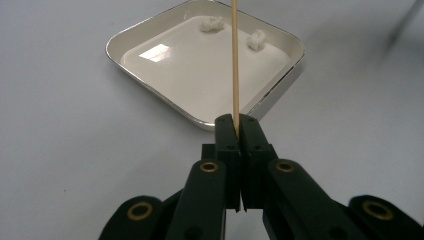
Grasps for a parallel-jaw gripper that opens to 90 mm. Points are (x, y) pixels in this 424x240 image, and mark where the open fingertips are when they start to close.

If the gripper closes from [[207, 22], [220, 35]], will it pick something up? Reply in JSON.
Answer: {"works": true}

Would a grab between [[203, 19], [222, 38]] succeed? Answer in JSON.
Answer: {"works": true}

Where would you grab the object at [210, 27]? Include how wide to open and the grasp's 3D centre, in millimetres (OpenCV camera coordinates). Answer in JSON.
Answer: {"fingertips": [[192, 23], [228, 37]], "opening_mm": 49, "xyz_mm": [-3, -103, 248]}

